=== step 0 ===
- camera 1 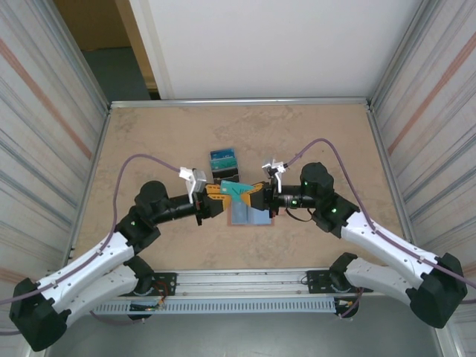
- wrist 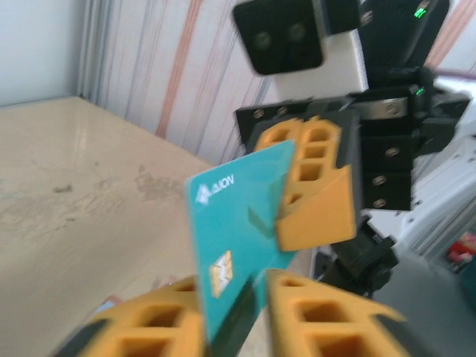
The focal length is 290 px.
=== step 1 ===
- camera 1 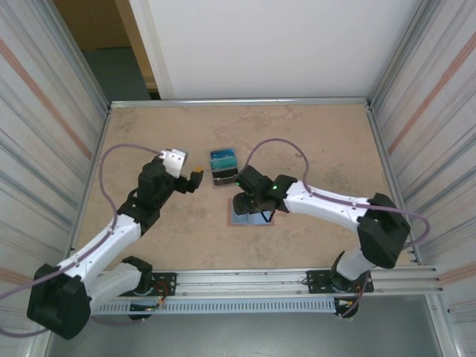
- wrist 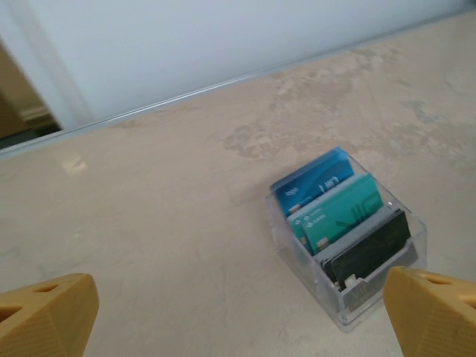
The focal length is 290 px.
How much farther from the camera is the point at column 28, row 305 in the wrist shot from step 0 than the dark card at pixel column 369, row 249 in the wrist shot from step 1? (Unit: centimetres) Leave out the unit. 7
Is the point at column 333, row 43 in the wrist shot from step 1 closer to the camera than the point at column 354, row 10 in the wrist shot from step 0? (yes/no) No
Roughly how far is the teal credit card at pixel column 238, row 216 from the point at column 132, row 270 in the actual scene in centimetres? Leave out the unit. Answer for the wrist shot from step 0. 36
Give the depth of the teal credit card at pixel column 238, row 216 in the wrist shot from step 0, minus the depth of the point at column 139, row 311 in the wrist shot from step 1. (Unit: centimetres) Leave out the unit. -19
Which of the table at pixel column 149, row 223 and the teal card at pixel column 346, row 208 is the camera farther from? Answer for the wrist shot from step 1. table
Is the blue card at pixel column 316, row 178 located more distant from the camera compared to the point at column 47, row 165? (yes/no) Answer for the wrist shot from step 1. No
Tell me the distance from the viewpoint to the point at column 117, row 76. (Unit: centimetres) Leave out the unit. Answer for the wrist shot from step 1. 54
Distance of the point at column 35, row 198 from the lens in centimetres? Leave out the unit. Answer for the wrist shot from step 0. 44
